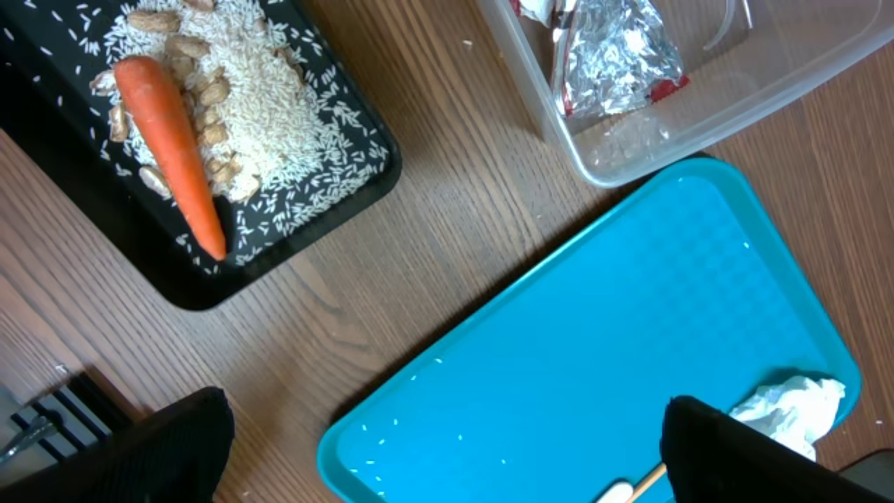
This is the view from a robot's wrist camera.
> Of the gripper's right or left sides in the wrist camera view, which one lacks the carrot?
right
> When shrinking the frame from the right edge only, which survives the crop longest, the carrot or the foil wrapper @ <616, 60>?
the carrot
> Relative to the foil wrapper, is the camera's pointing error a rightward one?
no
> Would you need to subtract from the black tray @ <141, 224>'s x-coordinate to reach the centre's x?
no
